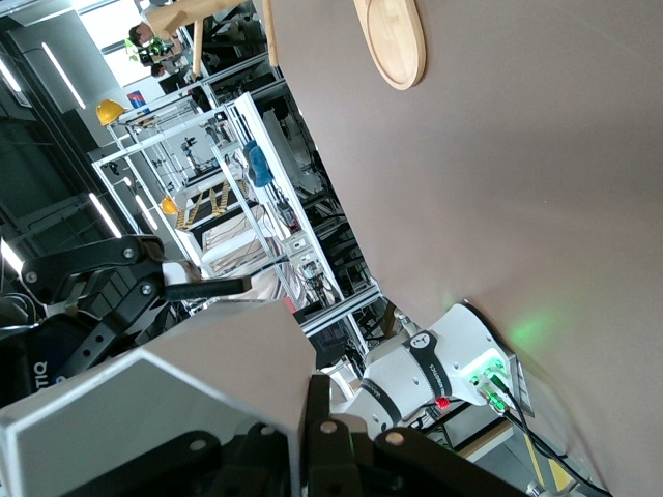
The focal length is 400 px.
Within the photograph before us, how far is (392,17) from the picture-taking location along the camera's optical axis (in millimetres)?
526

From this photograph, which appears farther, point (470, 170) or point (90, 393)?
point (470, 170)

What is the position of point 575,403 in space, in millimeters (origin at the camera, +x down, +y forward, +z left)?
(235, 609, -370)

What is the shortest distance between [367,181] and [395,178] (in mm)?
187

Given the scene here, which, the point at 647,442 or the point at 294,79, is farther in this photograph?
the point at 294,79

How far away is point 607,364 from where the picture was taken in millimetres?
494

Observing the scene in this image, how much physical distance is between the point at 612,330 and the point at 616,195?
18.2 cm

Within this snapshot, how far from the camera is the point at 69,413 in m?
0.127

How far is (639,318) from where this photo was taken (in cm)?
41.0

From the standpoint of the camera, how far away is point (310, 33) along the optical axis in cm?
86.3

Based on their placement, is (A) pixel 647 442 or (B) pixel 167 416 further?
(A) pixel 647 442

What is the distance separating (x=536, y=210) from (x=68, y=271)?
1.542 feet

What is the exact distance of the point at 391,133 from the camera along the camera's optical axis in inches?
29.17

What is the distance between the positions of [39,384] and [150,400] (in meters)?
0.125

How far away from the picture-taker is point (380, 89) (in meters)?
0.695

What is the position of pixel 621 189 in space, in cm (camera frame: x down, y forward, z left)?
(-5.4, 35.7, -25.8)

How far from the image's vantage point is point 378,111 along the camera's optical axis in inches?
29.23
